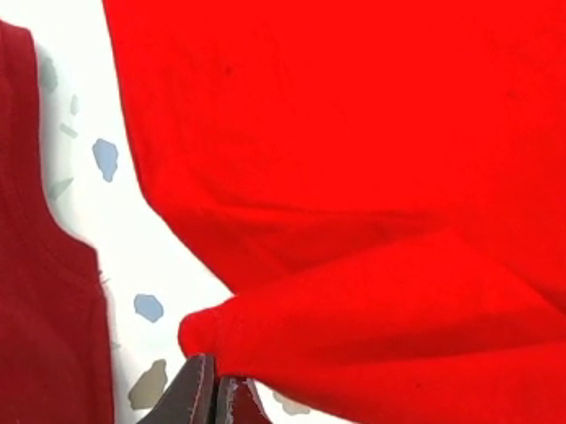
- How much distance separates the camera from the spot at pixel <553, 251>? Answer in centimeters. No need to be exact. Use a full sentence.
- The camera is separated from the spot at pixel <553, 251> by 27 centimeters.
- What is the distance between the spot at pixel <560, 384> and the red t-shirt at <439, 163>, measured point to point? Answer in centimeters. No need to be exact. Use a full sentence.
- A string stretched from the spot at pixel <560, 384> to the red t-shirt at <439, 163> would measure 10 centimeters.
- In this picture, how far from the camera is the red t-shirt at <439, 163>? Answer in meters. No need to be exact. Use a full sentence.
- The distance from the camera to the red t-shirt at <439, 163> is 0.28 meters.
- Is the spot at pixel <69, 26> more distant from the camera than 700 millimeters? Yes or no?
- No.
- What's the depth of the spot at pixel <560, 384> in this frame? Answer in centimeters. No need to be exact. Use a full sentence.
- The camera is separated from the spot at pixel <560, 384> by 25 centimeters.
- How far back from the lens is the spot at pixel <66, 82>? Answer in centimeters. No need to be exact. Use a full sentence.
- Relative to the camera, the spot at pixel <66, 82> sits at a depth of 31 centimeters.
